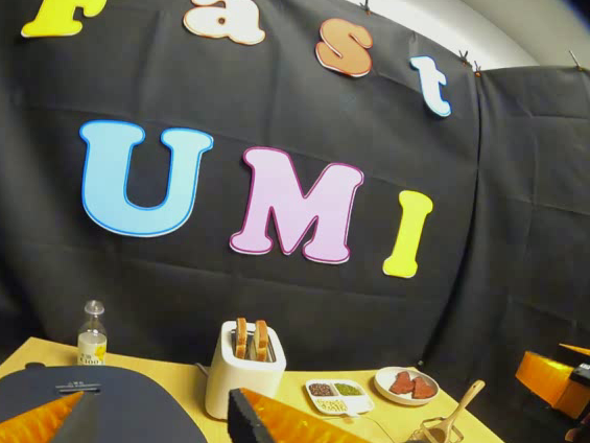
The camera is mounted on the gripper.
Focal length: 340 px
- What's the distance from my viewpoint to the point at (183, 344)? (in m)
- Seen from the camera, the point at (183, 344) lies at a depth of 0.767 metres.
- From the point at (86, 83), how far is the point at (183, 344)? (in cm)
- A string stretched from the point at (86, 83) to the point at (183, 344) would measure 81.4 centimetres.
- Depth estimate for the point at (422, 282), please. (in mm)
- The point at (422, 282) is at a depth of 989 millimetres.
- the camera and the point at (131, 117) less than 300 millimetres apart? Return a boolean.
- False
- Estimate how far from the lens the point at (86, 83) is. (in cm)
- The point at (86, 83) lies at roughly 65.9 centimetres from the camera.
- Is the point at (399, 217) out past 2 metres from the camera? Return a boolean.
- False
